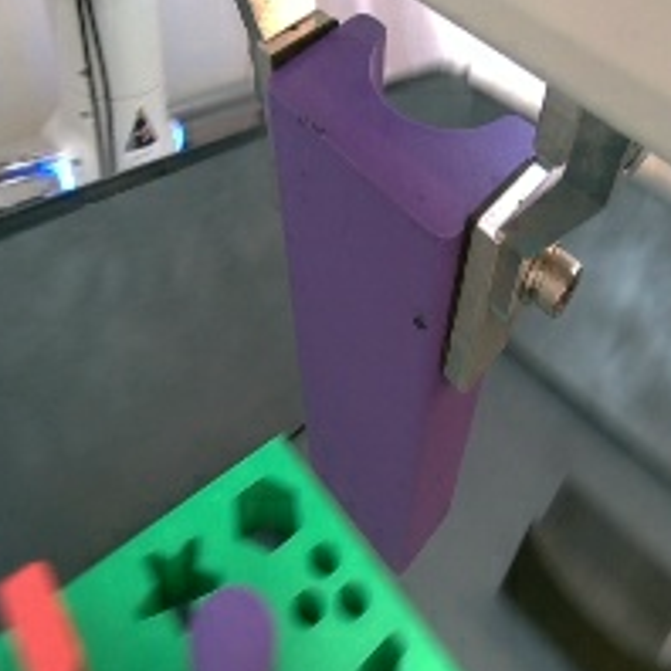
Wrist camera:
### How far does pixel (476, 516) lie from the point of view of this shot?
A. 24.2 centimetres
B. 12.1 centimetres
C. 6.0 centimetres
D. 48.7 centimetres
D.

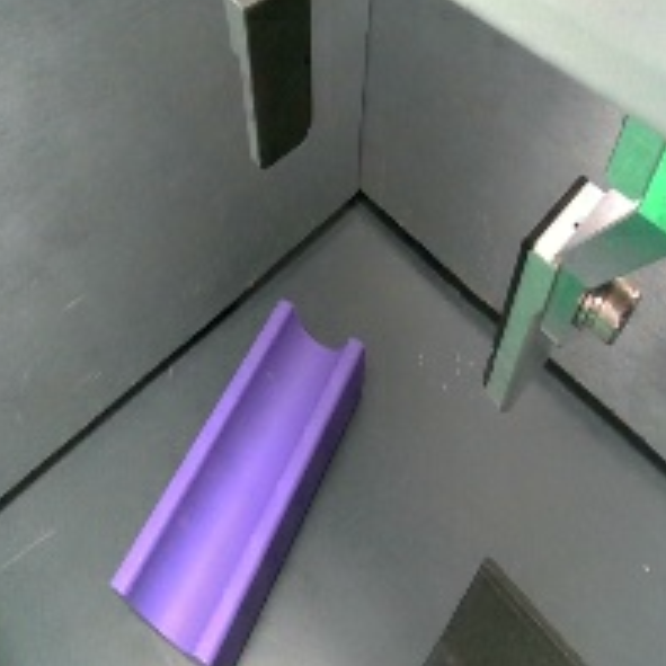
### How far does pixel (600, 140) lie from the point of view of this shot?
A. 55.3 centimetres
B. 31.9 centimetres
B.

